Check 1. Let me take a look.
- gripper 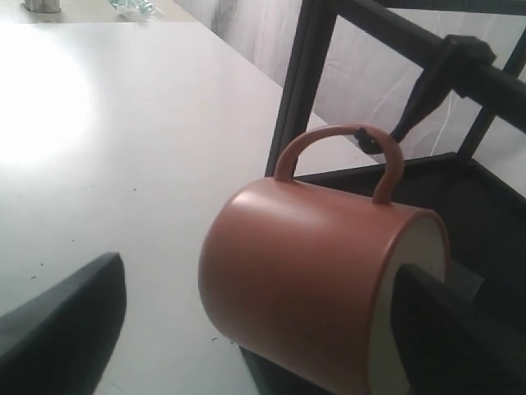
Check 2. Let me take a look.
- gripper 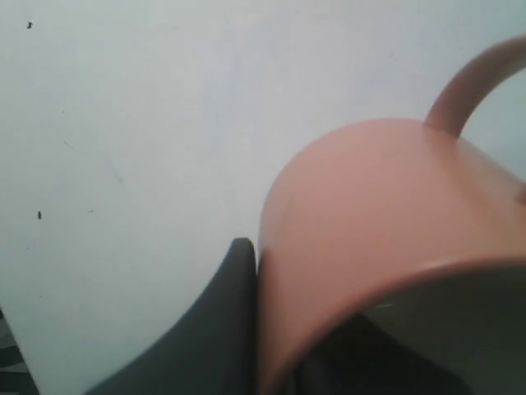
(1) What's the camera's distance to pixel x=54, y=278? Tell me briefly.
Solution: Roughly 8.6 inches from the viewpoint.
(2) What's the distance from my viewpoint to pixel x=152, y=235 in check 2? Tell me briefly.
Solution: It's 8.5 inches away.
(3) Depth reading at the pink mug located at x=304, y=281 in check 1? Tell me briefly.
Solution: Roughly 5.8 inches from the viewpoint.
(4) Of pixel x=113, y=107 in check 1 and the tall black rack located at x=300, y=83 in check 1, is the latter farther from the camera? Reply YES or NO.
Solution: NO
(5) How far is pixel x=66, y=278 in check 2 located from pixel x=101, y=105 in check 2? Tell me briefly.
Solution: ~3.7 inches
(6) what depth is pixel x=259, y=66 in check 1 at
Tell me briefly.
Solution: Looks like 43.4 inches.
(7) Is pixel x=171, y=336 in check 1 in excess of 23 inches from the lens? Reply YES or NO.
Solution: NO
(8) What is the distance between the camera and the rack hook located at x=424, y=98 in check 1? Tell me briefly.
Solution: Approximately 5.7 inches.
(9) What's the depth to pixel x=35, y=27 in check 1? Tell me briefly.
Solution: Its depth is about 36.2 inches.
